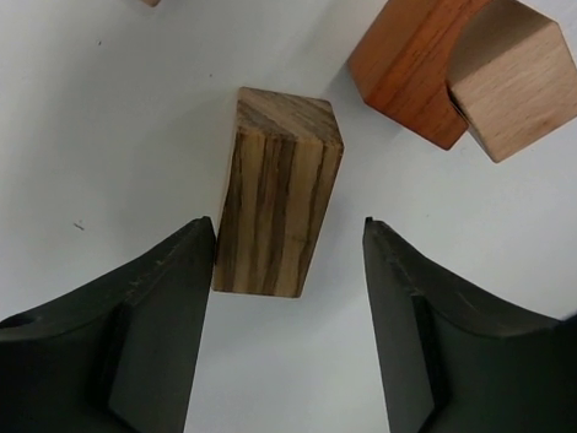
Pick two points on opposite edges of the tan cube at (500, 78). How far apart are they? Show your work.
Actual size ≈ 3.0 cm
Edges: (457, 104), (565, 41)
Size in pixels = √((565 - 457)² + (104 - 41)²) = 125 px
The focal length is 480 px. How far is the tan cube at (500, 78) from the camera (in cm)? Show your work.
Distance = focal length · actual size / size in pixels = 480 · 3.0 / 125 = 11.5 cm
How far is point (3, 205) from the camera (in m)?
0.163
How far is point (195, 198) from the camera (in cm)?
16.8
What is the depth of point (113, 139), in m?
0.153
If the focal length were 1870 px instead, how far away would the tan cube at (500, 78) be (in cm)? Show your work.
Distance = focal length · actual size / size in pixels = 1870 · 3.0 / 125 = 44.9 cm
